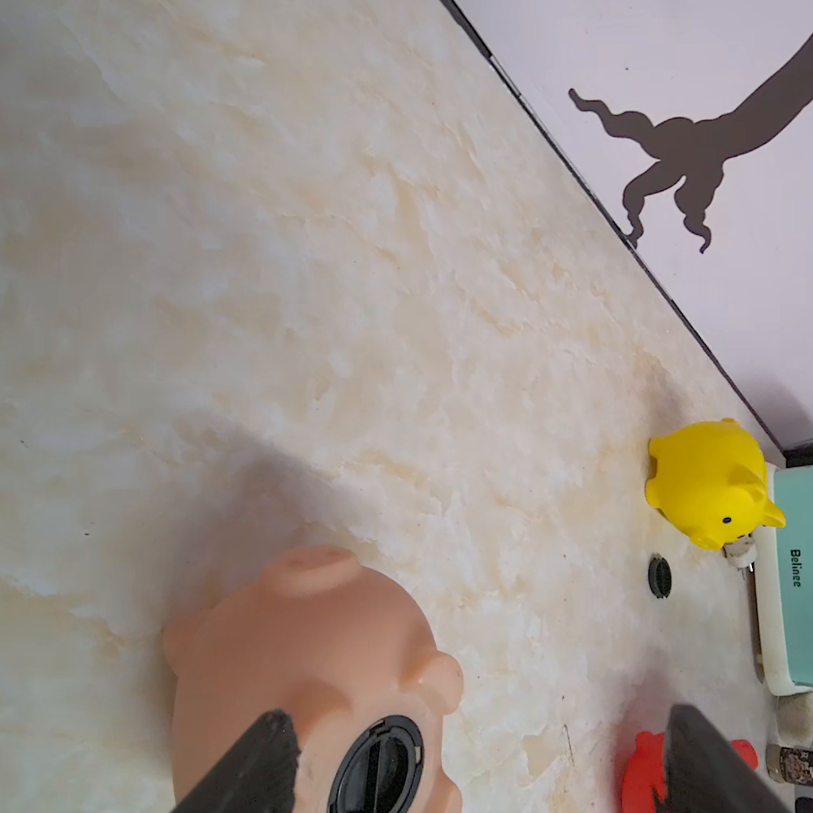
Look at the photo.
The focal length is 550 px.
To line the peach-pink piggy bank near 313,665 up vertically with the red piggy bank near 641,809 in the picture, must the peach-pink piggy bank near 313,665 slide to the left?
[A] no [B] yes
[A] no
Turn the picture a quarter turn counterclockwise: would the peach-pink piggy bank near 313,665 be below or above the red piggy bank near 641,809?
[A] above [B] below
[B] below
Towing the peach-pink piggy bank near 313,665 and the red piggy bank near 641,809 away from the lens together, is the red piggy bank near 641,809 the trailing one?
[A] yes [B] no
[B] no
